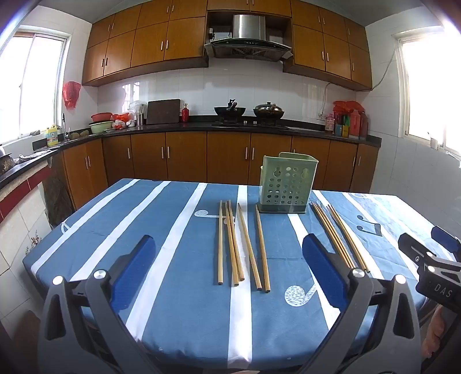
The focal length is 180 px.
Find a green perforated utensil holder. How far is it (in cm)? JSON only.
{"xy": [287, 175], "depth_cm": 38.7}
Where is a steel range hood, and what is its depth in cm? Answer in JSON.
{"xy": [248, 43], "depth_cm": 122.6}
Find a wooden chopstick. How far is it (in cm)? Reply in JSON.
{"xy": [239, 208], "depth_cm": 43.7}
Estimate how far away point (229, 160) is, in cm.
153.5
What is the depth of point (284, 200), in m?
0.414
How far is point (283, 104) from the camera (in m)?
1.835
